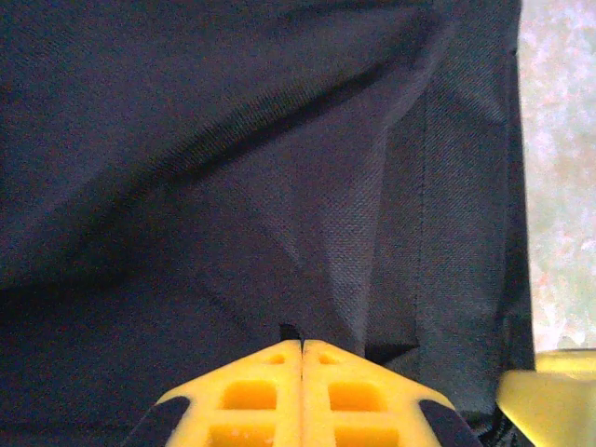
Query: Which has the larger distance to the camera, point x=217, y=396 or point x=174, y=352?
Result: point x=174, y=352
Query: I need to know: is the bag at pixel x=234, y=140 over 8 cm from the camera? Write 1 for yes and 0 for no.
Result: 1
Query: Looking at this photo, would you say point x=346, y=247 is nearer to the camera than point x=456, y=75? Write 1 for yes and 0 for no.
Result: 1
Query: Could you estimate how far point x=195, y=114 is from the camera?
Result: 13.5 cm
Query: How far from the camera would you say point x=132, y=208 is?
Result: 13.7 cm
